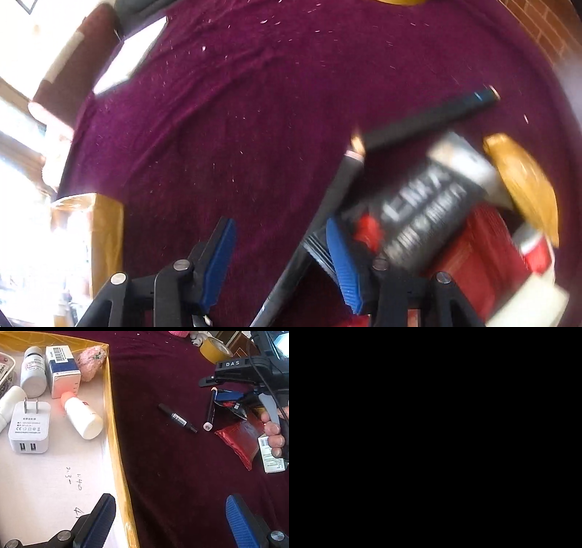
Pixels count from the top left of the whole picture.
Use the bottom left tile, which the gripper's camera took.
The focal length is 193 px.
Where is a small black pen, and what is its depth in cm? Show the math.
Position in the image: (177, 417)
Opposite edges: (158, 405), (196, 433)
Apparent size = √((196 - 158)² + (433 - 405)²) = 47 px
Real size ≈ 7.0 cm
Depth = focal length × real size / apparent size = 193 × 7.0 / 47 = 28.7 cm
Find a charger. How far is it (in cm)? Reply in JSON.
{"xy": [28, 429], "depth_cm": 13.5}
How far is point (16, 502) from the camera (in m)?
0.116
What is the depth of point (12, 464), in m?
0.130
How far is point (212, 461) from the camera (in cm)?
26.7
